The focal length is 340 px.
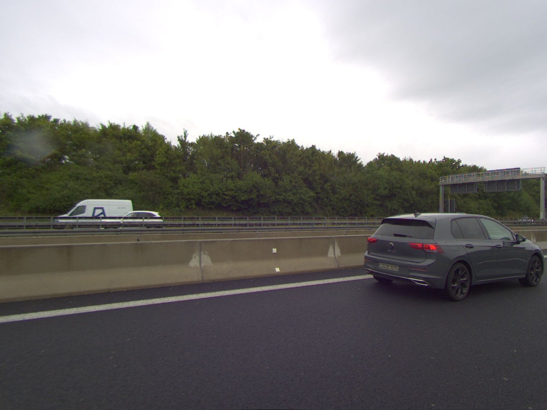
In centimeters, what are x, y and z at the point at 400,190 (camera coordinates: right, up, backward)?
(2372, 259, -6298)

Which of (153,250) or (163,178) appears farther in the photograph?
(163,178)

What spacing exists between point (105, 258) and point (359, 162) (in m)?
60.5

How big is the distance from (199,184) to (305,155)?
20.6 meters

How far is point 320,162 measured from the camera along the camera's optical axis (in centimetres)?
5859

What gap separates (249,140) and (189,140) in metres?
8.87

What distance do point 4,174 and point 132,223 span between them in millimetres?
23673

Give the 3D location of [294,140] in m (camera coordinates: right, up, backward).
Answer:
(3.65, 10.99, -59.93)

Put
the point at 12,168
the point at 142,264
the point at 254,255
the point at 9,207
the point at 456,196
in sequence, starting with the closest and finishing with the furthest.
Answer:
the point at 142,264
the point at 254,255
the point at 9,207
the point at 12,168
the point at 456,196

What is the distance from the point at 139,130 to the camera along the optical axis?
157 feet

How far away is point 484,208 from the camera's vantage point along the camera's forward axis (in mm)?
78918

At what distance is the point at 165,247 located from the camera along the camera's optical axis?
6.48m

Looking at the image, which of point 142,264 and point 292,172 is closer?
point 142,264

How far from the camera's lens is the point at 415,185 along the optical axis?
6738 centimetres

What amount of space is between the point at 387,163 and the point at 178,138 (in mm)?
41333

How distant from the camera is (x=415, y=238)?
5.36 m

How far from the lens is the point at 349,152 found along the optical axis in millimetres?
65299

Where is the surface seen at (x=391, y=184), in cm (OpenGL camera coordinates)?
(2210, 367, -6339)

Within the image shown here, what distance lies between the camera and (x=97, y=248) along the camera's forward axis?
5861 millimetres

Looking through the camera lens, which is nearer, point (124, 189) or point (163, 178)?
point (124, 189)

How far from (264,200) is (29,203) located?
2838 centimetres

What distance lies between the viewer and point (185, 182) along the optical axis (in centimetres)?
4377

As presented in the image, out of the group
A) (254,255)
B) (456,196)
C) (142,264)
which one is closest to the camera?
(142,264)
